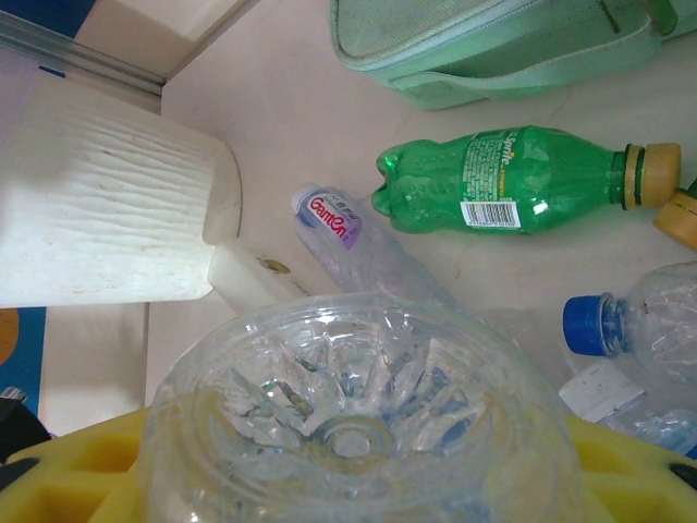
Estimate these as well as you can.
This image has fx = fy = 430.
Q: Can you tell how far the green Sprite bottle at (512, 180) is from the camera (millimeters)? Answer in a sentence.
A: The depth of the green Sprite bottle at (512, 180) is 217 mm.
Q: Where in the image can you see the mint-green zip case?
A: (490, 44)
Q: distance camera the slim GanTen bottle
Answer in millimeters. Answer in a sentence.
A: The estimated depth of the slim GanTen bottle from the camera is 315 mm.
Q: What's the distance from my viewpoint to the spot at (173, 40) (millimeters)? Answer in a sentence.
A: From the lens, the spot at (173, 40) is about 651 mm away.
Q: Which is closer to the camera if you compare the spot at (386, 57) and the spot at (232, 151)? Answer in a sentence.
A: Of the spot at (386, 57) and the spot at (232, 151), the shallower in depth is the spot at (386, 57).
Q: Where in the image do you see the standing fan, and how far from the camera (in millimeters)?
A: I'd need a view that shows the standing fan, and this one doesn't.
